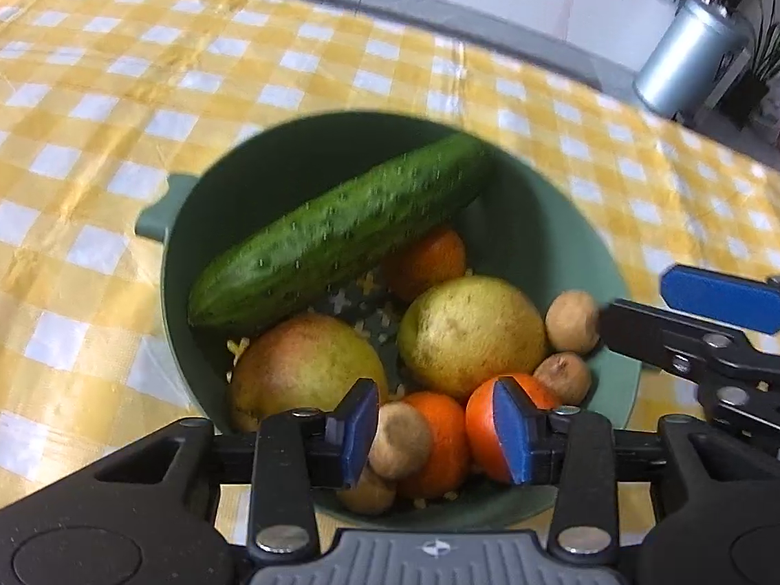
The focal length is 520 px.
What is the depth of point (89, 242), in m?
0.24
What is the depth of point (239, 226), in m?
0.21
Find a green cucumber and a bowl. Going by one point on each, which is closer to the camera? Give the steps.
Green cucumber: at (323, 244), depth ≈ 19.9 cm
Bowl: at (522, 232), depth ≈ 27.5 cm
Depths: 19.9 < 27.5
Closer to the camera: green cucumber
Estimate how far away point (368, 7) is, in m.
1.35
